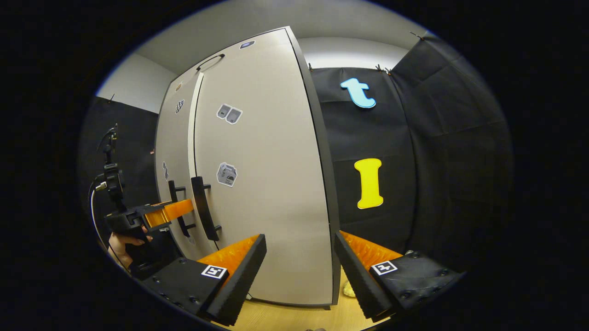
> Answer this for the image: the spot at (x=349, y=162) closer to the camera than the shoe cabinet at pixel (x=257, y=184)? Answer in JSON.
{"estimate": false}
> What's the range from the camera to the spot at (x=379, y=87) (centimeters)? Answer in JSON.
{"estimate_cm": 73.5}
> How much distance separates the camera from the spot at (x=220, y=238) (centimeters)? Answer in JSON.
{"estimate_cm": 25.6}
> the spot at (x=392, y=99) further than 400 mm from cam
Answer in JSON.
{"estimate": true}
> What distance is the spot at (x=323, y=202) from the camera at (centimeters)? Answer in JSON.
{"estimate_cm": 21.0}
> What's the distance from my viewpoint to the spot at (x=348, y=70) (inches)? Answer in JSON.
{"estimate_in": 30.8}
